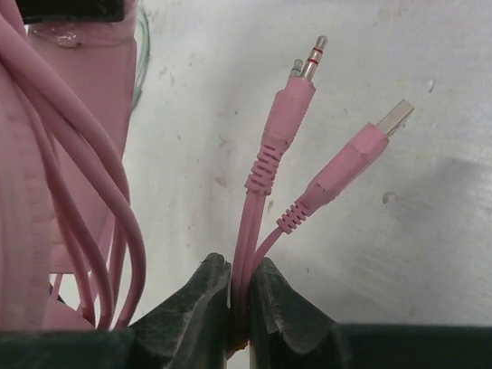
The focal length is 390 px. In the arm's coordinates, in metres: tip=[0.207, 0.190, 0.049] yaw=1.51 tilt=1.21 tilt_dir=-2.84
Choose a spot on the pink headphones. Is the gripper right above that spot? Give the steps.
Pink headphones: at (0, 103)
Spot straight below the gripper: (307, 269)
Gap right in the picture: about 0.017 m (as if seen from straight overhead; perspective puts the point's pixel left of the landing spot)
Gap up in the picture: about 0.027 m
Picture right, in the arm's axes = (cos(yaw), sin(yaw)) = (cos(1.51), sin(1.51)) = (0.061, 0.998)
Picture up, in the arm's axes = (-sin(yaw), cos(yaw)) = (-0.998, 0.061)
Move = gap right * picture right + gap up * picture up = 0.017 * (0.061, 0.998) + 0.027 * (-0.998, 0.061) = (-0.026, 0.019) m
New position = tip + move = (0.207, 0.190) + (-0.026, 0.019) = (0.181, 0.209) m
Length of the move = sqrt((-0.026)^2 + 0.019^2) = 0.032 m
Lined up (within 0.02 m)? 0.032 >= 0.02, so no
